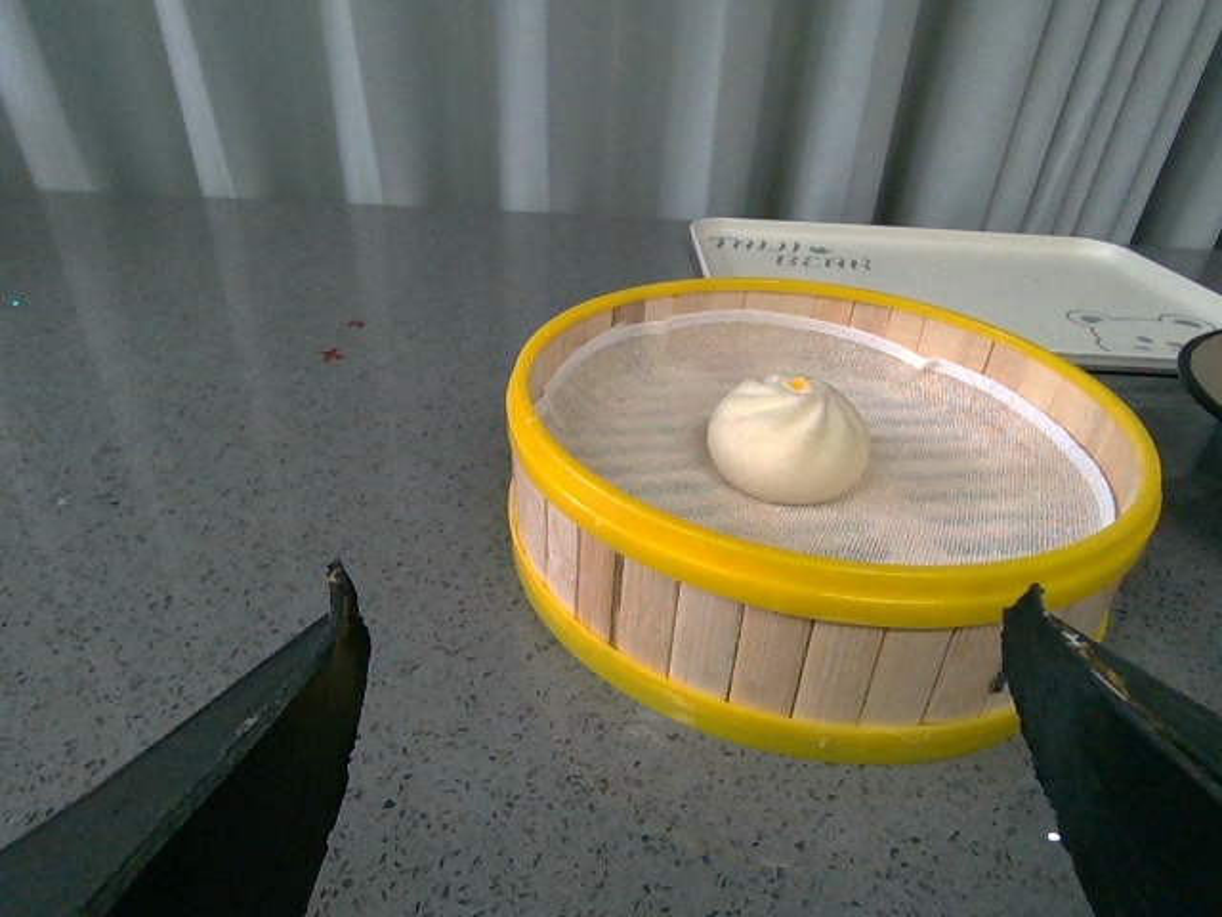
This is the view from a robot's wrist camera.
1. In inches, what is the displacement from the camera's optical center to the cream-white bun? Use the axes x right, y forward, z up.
(2.4, 10.1, 0.4)
